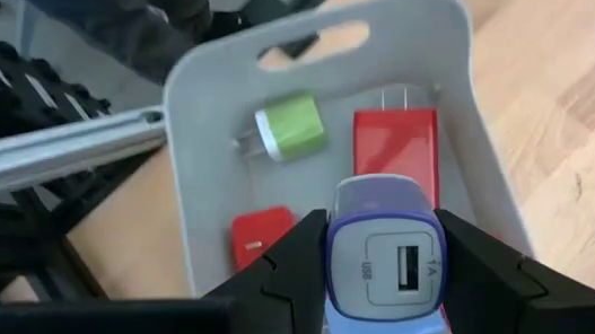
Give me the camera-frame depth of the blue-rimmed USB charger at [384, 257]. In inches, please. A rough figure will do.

3 inches

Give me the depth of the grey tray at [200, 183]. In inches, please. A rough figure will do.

7 inches

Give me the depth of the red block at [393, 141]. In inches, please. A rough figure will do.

7 inches

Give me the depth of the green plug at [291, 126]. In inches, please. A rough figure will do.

8 inches

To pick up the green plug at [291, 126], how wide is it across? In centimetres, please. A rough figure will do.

3 centimetres

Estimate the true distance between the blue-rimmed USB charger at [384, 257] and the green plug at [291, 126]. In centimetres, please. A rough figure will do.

14 centimetres

